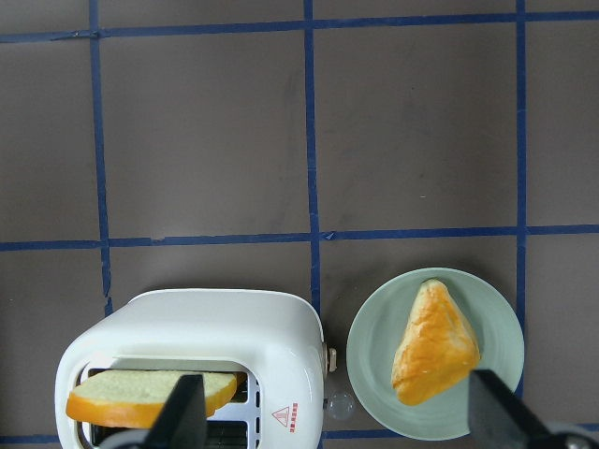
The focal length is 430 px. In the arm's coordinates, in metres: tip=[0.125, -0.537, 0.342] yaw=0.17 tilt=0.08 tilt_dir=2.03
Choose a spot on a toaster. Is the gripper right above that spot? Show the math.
Toaster: at (260, 334)
Spot straight below the gripper: (320, 269)
Offset right in the image ≈ -0.053 m
Offset up in the image ≈ -0.036 m
Image right, in the arm's axes = (cos(yaw), sin(yaw)) = (cos(0.17), sin(0.17)) = (0.986, 0.169)
Image up, in the arm's axes = (-sin(yaw), cos(yaw)) = (-0.169, 0.986)
Move = offset right · image right + offset up · image up = -0.053 · (0.986, 0.169) + (-0.036) · (-0.169, 0.986) = (-0.046, -0.044) m
Goal = tip + move = (0.125, -0.537) + (-0.046, -0.044) = (0.079, -0.581) m
Distance to move = √((-0.046)² + (-0.044)²) = 0.064 m
Lined up (within 0.02 m)? 0.064 ≥ 0.02, so no
